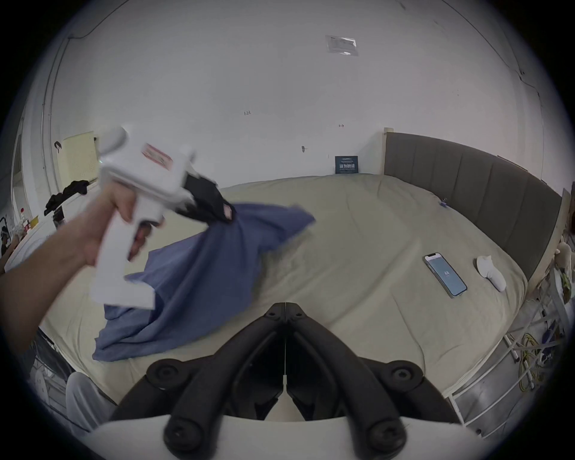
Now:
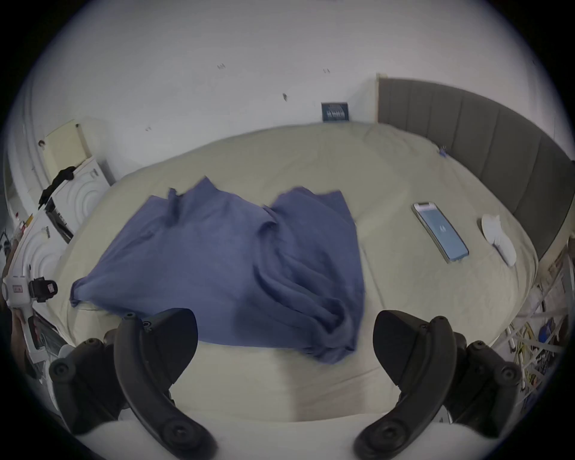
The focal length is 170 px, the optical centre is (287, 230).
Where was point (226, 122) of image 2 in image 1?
[247, 168]
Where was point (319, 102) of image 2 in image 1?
[333, 155]
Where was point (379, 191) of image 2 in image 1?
[397, 247]
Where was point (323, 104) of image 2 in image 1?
[337, 157]
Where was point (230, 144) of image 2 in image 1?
[254, 191]
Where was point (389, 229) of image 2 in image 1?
[408, 278]
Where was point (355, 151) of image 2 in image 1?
[373, 208]
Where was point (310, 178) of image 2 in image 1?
[342, 236]
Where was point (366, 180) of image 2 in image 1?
[386, 238]
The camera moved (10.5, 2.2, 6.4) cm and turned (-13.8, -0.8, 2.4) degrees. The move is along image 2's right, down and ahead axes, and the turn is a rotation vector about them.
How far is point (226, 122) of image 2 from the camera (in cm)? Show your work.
Same point in image 1: (247, 168)
Lens distortion: too large to triangulate
Depth by eye ≈ 88.4 cm
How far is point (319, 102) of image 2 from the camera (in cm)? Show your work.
Same point in image 1: (333, 155)
Lens distortion: too large to triangulate
Depth by eye ≈ 85.1 cm
